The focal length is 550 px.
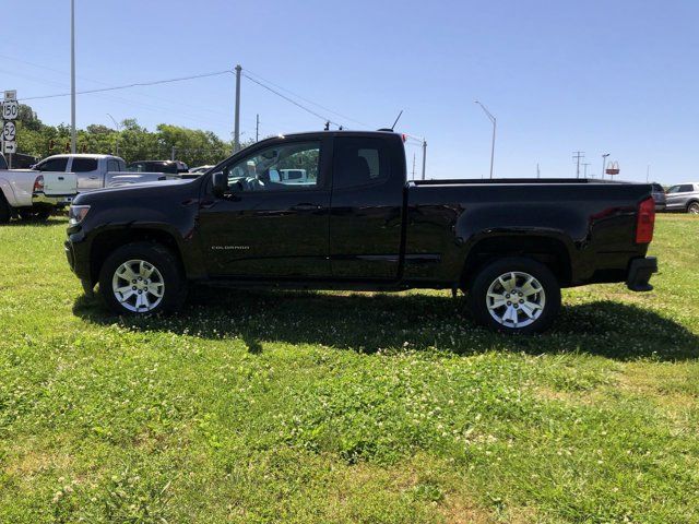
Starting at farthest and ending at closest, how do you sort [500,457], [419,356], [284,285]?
[284,285] → [419,356] → [500,457]

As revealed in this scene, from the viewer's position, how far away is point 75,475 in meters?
2.92

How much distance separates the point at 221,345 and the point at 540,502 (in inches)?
122

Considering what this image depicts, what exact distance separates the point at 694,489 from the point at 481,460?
1.06 m

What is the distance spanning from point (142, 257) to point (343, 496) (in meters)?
3.81

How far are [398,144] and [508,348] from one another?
228 cm

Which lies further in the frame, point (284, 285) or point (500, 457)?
point (284, 285)

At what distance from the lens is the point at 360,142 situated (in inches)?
220

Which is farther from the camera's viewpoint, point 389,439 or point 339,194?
point 339,194

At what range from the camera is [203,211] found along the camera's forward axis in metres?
5.59

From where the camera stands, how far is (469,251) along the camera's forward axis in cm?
538

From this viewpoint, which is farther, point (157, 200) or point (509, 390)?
point (157, 200)

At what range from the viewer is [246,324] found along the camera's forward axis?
18.6 ft

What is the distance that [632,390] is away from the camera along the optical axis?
414 centimetres

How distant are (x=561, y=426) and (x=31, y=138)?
69.5 meters

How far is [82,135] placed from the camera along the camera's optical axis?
69875 mm

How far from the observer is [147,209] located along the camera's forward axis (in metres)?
5.67

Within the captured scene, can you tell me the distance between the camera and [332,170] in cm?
552

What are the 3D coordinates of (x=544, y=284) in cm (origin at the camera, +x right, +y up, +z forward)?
(190, -22, 533)

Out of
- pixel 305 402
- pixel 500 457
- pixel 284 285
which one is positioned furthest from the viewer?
pixel 284 285

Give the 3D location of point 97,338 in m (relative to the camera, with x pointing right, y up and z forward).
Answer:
(-2.29, -0.70, 4.96)

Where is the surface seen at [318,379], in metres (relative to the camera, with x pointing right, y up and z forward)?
(-0.24, -0.91, 4.22)

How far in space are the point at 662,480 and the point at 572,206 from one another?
9.57 feet
